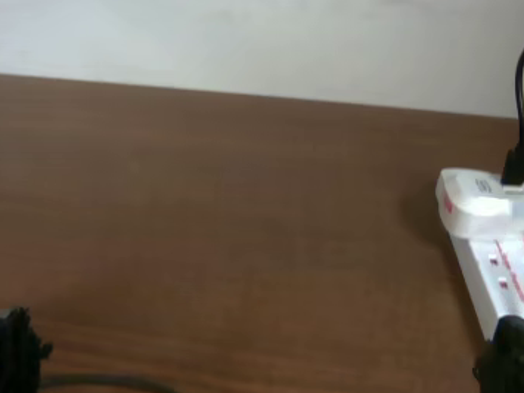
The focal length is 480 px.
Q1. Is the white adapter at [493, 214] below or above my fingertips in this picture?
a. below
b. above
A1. b

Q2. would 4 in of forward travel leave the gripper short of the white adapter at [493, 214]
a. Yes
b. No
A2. a

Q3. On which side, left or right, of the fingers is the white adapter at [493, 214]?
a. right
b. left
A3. a

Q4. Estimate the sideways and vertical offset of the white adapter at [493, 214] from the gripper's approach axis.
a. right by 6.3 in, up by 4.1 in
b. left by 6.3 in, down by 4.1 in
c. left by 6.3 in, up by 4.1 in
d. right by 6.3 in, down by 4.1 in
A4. d

